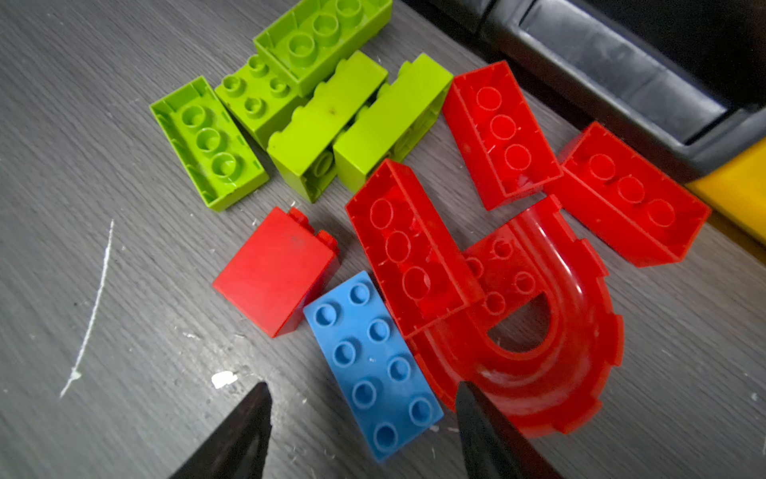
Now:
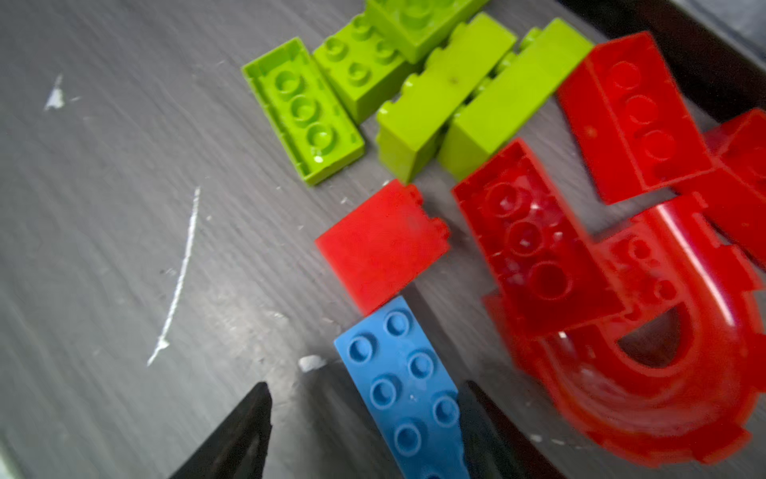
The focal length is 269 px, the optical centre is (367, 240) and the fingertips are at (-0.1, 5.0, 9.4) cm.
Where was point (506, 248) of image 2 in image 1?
[386, 256]
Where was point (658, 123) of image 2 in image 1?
[516, 138]
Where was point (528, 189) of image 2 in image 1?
[398, 203]
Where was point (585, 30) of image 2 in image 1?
[468, 58]
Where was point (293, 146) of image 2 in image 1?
[200, 176]
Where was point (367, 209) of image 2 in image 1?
[258, 234]
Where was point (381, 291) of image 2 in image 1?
[280, 308]
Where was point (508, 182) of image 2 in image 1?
[384, 198]
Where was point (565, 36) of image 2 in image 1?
[430, 68]
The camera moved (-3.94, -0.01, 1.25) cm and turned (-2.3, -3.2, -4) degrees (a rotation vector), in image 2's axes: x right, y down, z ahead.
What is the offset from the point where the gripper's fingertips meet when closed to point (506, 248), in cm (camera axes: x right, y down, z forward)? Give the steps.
In image 1: (386, 256)
Lens distortion: small
With the camera's turn undone = (386, 256) rotated by (2.3, 3.2, 4) degrees = (400, 247)
Parallax in x = 400 − 506 = -106 px
Pixels from centre = 400 − 367 = 33 px
Depth = (focal length × move right − pixels from centre × move ahead) ÷ parallax = (269 × (-3.94) − 33 × 1.25) ÷ (-106) = (-1059.86 − 41.25) ÷ (-106) = -1101.11 ÷ (-106) = 10.4 cm
Right of the camera = (x − centre x) × depth ÷ focal length = (506 − 367) × 10.4 ÷ 269 = 5.4 cm
Down from the camera = (y − centre y) × depth ÷ focal length = (248 − 240) × 10.4 ÷ 269 = 0.3 cm
Offset = (right, down, depth) − fingertips = (5.4, 0.3, 10.4) − (-0.1, 5.0, 9.4) = (5.5, -4.7, 1.0) cm
Between the fingers? no
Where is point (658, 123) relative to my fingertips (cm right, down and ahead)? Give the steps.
In image 1: (516, 138)
Lens distortion: small
With the camera's turn undone = (516, 138) rotated by (2.3, 3.2, 4) degrees = (546, 133)
Parallax in x = 546 − 658 = -112 px
Pixels from centre = 546 − 367 = 179 px
Depth = (focal length × move right − pixels from centre × move ahead) ÷ parallax = (269 × (-3.94) − 179 × 1.25) ÷ (-112) = (-1059.86 − 223.75) ÷ (-112) = -1283.61 ÷ (-112) = 11.5 cm
Right of the camera ≈ 12.5 cm
Down from the camera ≈ -4.6 cm
Offset = (right, down, depth) − fingertips = (12.5, -4.6, 11.5) − (-0.1, 5.0, 9.4) = (12.6, -9.6, 2.1) cm
Between the fingers? no
